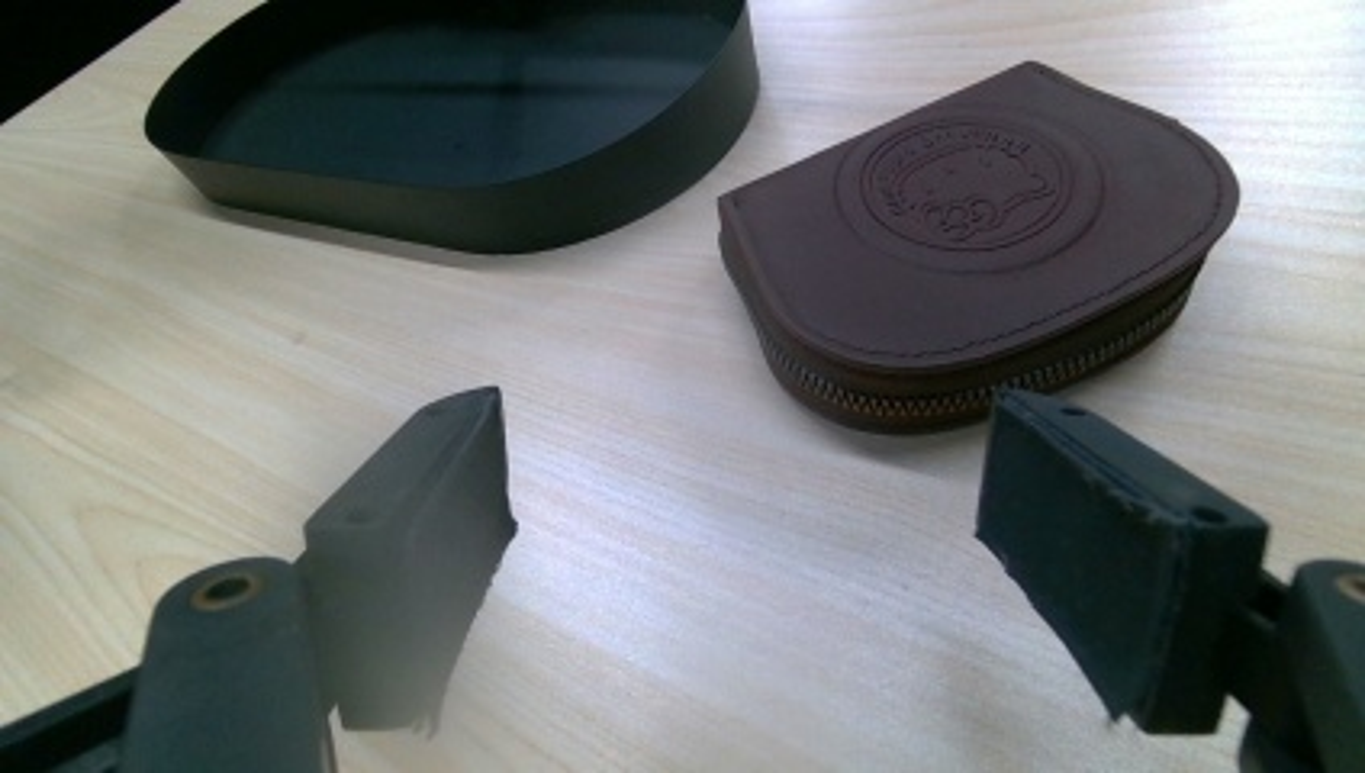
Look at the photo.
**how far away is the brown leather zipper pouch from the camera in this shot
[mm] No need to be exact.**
155

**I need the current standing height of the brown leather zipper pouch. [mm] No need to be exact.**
28

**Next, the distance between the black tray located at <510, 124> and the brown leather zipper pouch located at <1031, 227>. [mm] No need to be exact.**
209

